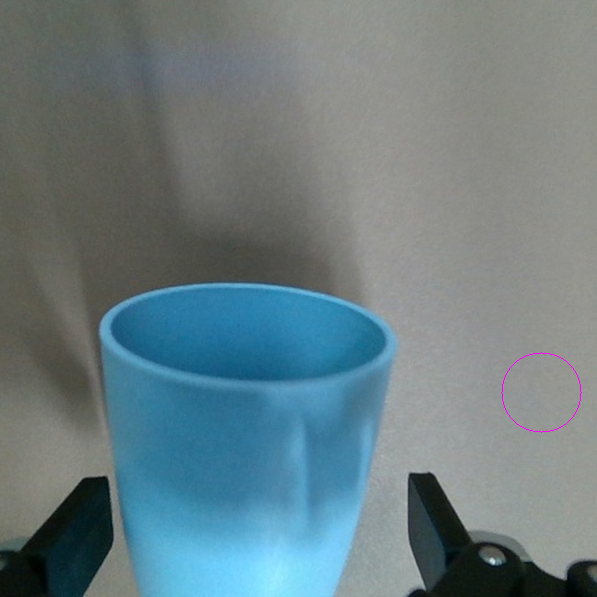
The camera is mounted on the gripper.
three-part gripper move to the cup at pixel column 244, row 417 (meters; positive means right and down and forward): 0.00, -0.04, -0.05
